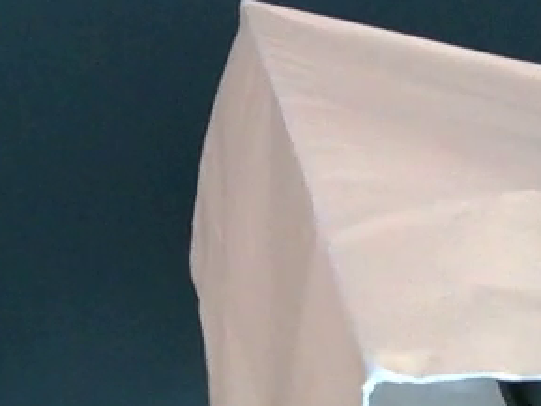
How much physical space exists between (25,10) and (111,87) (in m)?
0.063

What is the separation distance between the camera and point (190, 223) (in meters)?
0.369

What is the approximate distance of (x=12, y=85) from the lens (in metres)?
0.378

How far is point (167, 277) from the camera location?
362mm

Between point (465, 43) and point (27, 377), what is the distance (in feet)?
0.932

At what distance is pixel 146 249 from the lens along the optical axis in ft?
1.195

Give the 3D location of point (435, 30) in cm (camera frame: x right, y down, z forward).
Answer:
(8.9, -9.3, 40.2)

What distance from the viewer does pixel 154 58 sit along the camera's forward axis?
15.22 inches

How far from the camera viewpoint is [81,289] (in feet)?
1.173

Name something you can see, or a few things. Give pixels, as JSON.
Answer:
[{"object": "brown paper bag", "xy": [498, 246]}]

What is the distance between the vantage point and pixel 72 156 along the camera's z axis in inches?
14.64

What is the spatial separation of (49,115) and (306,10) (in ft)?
0.479

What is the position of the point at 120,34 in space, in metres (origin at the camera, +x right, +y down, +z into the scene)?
(-0.079, -0.088, 0.388)

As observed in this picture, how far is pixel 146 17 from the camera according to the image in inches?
15.41
